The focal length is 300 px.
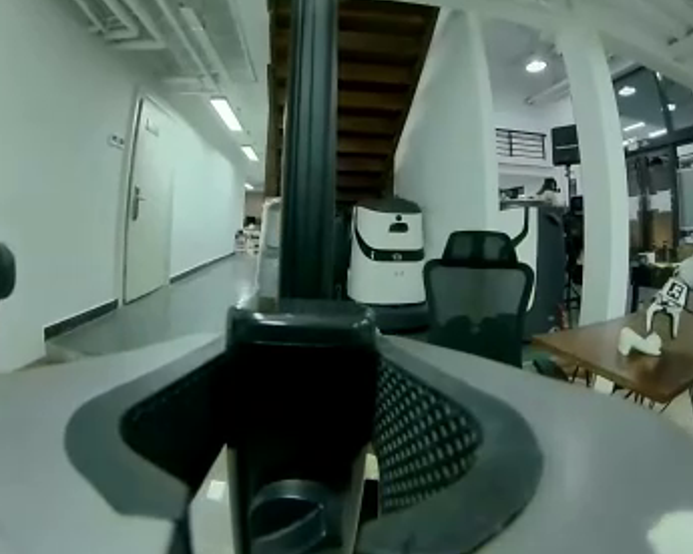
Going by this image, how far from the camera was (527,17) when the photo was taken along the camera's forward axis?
1.492 meters

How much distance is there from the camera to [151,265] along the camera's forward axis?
299.9 cm

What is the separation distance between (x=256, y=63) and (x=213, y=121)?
6.681 feet

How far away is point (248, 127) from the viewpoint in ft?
11.883

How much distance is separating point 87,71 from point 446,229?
3.025 meters

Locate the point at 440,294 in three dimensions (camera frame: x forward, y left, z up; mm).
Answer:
(1408, -426, -85)

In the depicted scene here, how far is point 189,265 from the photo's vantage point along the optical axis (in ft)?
13.613

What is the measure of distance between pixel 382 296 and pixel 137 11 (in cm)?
276.5

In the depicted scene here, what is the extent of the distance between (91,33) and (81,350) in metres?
2.330

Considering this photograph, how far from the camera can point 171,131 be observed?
295.5 cm

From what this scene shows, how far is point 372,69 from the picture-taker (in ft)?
7.087

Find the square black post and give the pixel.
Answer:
(316, 43)

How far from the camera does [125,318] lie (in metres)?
2.274

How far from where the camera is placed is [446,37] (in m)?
1.884

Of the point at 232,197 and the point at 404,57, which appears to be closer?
the point at 404,57

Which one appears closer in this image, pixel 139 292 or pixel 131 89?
pixel 131 89

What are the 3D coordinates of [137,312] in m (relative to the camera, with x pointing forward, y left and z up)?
(2.456, 1.867, -0.416)
